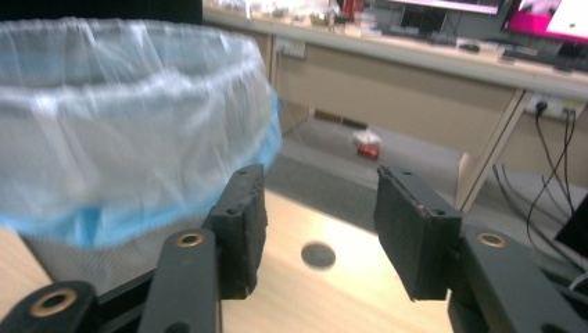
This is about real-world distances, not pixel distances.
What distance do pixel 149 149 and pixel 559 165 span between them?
157.9 centimetres

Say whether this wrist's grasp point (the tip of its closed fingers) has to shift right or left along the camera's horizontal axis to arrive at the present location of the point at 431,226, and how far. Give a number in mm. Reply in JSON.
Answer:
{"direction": "right", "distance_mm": 24}

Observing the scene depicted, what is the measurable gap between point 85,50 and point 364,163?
1606mm

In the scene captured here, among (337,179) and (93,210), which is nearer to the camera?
(93,210)

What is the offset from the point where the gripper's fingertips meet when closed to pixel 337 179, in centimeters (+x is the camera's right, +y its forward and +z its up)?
(22.8, 150.6, -6.6)

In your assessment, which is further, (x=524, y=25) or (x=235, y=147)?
(x=524, y=25)

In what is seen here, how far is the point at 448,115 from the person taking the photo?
1.337 metres

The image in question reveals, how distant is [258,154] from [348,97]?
4.436 ft

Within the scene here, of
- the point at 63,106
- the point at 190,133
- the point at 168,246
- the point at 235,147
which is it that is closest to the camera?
the point at 168,246

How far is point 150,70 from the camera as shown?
0.322m

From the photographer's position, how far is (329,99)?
1.559 meters

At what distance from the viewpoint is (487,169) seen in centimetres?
137.8

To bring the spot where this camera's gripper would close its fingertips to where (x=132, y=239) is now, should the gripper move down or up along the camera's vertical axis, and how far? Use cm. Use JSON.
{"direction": "down", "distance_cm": 4.7}

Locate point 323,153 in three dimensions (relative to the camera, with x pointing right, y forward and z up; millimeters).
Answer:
(184, 1833, 78)

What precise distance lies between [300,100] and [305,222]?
49.03 inches

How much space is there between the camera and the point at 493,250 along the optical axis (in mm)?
62

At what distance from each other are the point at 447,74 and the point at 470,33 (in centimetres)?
49.8

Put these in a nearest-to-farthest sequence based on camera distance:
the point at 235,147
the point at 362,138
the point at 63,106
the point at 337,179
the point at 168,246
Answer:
the point at 168,246 → the point at 63,106 → the point at 235,147 → the point at 337,179 → the point at 362,138

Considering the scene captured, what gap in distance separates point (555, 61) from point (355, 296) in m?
1.460

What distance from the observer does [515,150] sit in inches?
50.67

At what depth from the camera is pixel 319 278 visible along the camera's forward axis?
1.292 ft

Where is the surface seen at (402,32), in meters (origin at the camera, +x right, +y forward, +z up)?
(0.538, 1.475, 0.657)

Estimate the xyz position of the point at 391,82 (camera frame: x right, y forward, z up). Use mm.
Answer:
(448, 1373, 381)

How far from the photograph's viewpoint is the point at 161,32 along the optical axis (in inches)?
12.48

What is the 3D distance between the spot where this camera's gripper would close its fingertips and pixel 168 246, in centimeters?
6.0

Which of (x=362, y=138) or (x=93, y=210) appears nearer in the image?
(x=93, y=210)

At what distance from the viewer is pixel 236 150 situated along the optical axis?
207 millimetres
